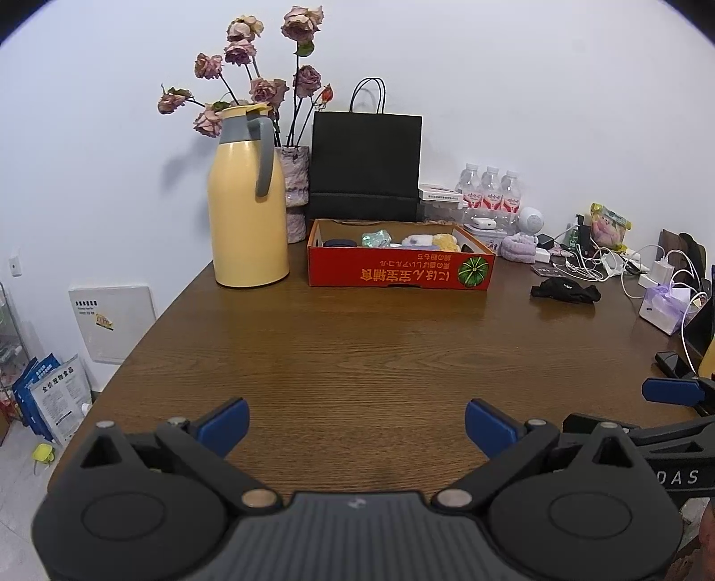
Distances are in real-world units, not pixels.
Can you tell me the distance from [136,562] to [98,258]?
3.874ft

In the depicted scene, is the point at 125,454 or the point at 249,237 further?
the point at 249,237

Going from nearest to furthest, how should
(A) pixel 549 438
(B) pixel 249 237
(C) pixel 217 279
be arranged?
(A) pixel 549 438
(B) pixel 249 237
(C) pixel 217 279

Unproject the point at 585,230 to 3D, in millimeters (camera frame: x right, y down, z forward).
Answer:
(694, -279, 822)

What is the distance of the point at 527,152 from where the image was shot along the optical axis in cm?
76.1

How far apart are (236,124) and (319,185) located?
0.299m

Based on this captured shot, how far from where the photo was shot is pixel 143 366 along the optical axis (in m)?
0.336

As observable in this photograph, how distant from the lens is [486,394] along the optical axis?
326mm

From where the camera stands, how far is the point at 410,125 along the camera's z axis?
0.641 m

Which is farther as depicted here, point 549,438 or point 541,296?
point 541,296

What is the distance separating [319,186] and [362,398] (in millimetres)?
554

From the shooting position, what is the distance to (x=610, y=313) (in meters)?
0.520

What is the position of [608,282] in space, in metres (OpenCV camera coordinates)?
(0.657, -0.104, 0.692)

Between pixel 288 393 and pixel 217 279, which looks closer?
pixel 288 393

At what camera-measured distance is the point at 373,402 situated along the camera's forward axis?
1.032 feet

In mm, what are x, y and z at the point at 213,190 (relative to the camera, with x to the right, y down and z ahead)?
(-230, -207, 462)

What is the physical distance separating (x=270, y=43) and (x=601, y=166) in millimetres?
1032

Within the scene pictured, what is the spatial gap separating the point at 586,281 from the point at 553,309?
0.268 m

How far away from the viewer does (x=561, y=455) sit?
78 mm

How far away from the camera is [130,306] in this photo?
3.025 feet

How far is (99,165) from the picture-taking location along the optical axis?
699 mm

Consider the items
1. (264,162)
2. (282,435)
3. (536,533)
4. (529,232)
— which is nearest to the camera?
(536,533)

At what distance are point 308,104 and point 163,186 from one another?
457 millimetres
